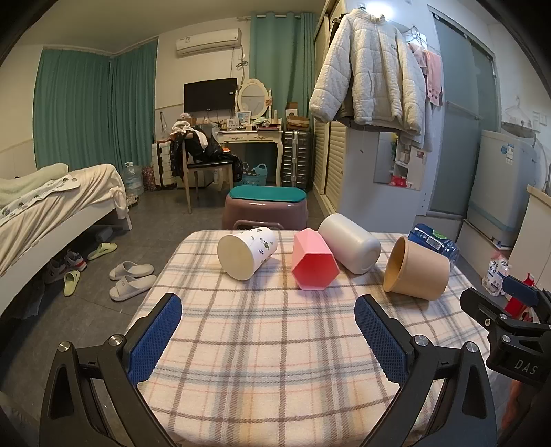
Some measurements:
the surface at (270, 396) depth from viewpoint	6.3 inches
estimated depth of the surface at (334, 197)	67.4 inches
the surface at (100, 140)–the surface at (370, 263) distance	153.4 inches
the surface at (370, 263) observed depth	12.4 inches
